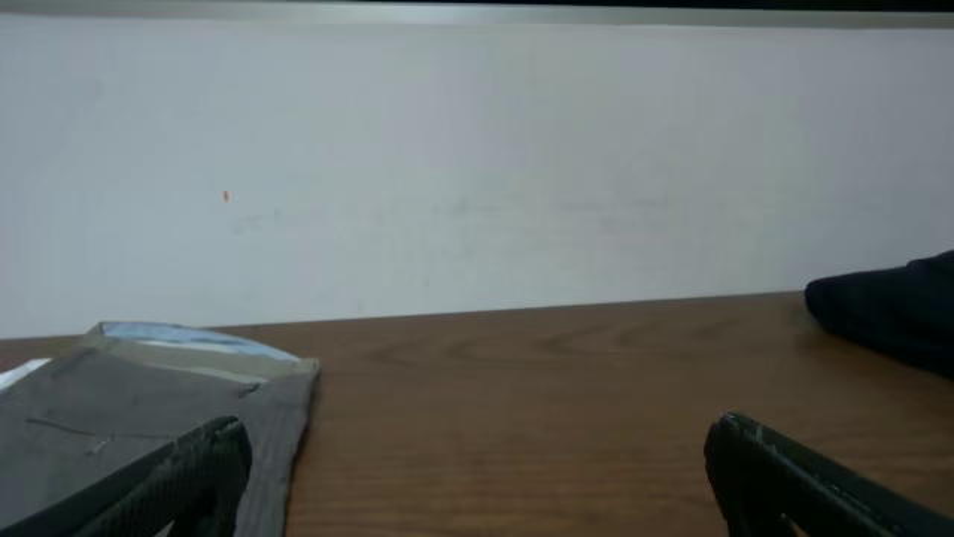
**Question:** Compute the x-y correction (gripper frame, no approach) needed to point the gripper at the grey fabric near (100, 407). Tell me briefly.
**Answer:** The gripper should go 11.2 inches left and 7.0 inches down.

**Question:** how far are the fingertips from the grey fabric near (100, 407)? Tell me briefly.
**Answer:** Roughly 15.5 inches.

